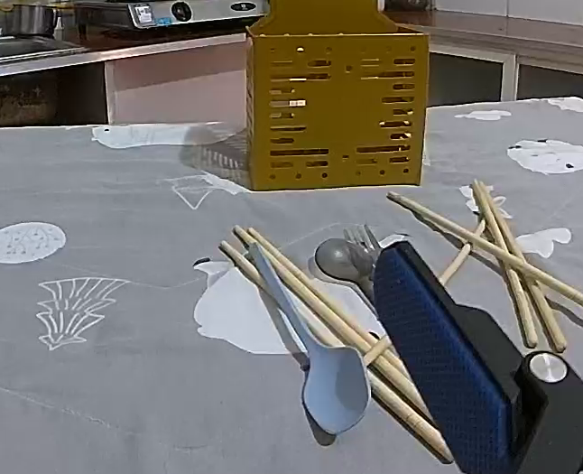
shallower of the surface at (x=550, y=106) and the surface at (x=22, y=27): The surface at (x=550, y=106)
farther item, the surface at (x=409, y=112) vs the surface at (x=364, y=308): The surface at (x=409, y=112)
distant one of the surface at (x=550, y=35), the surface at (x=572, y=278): The surface at (x=550, y=35)
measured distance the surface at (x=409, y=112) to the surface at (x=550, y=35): 127 cm
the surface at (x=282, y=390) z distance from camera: 26 cm
